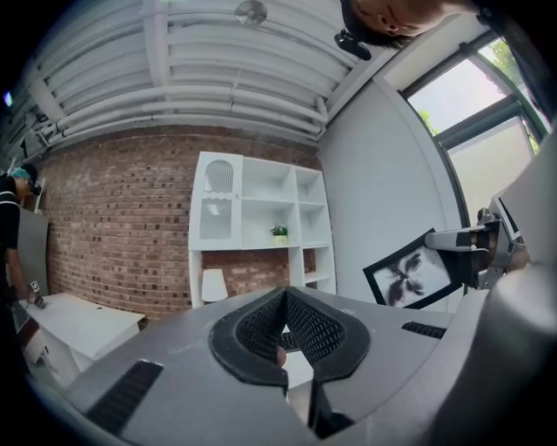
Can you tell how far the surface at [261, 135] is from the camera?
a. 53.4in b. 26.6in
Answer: a
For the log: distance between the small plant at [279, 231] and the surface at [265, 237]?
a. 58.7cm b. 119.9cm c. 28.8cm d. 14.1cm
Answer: d
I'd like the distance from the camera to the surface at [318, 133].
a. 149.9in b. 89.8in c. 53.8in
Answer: c
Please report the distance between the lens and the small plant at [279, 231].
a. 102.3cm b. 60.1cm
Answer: a
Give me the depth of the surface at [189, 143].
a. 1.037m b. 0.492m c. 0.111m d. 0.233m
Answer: a
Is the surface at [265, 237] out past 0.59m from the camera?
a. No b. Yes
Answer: b
